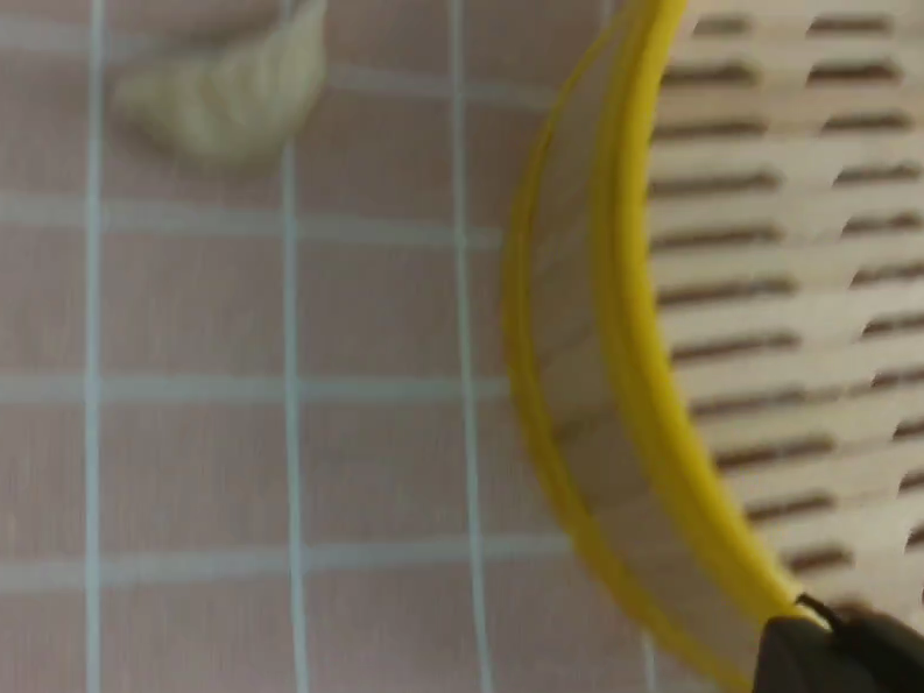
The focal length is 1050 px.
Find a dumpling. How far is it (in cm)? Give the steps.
Location: (219, 106)
Endpoints: (151, 136), (325, 65)
Span in pixels = √((325 − 151)² + (136 − 65)²) = 188 px
Real span ≈ 5.3 cm
Depth = focal length × real span ÷ span in pixels = 1050 × 5.3 ÷ 188 = 29.6 cm
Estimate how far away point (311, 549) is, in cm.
27.0
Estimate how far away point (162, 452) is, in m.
0.263
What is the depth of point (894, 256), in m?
0.305
